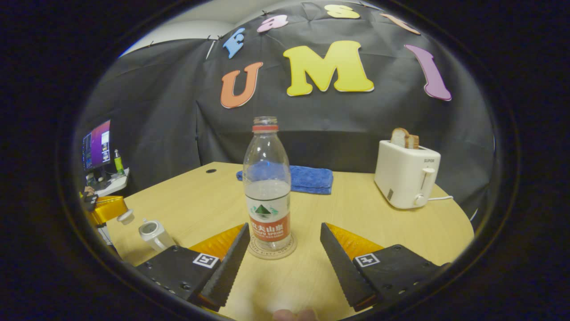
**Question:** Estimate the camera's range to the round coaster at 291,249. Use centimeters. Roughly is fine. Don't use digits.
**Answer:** nineteen centimetres

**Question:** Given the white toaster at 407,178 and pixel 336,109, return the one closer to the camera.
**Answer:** the white toaster at 407,178

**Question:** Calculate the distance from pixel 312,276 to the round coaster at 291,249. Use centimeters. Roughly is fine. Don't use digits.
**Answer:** six centimetres

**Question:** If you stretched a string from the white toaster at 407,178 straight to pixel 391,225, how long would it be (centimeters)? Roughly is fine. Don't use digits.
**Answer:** eleven centimetres

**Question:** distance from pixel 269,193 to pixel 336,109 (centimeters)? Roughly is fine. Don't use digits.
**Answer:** forty-three centimetres

